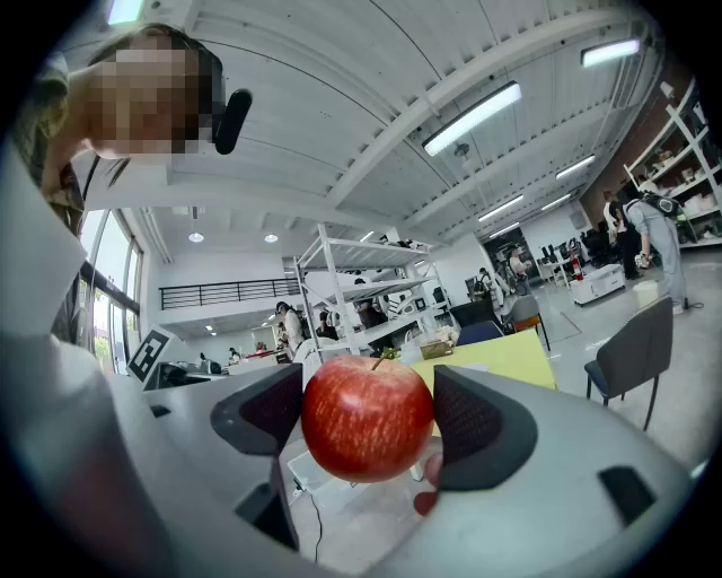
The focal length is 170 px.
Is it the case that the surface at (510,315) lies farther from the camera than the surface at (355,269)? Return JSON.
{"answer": false}
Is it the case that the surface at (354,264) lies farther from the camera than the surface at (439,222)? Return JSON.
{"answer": false}
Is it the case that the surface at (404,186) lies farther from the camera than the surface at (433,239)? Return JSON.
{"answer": false}
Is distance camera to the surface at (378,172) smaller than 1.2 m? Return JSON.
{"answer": false}
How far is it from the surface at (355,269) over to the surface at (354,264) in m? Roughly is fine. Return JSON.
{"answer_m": 0.2}
